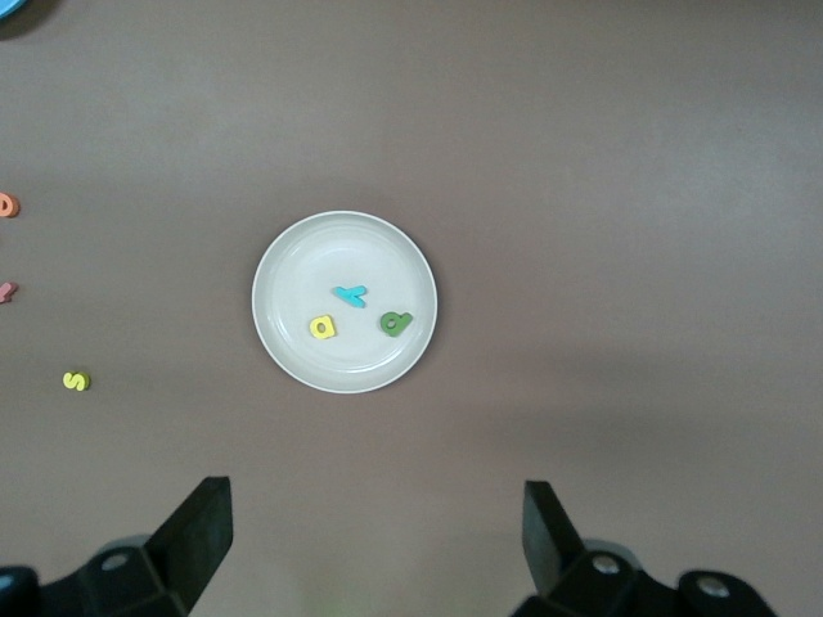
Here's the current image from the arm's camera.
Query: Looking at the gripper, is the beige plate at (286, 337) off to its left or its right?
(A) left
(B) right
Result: (A) left
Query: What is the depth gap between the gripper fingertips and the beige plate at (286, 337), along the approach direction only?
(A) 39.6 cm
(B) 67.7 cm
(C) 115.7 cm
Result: (A) 39.6 cm
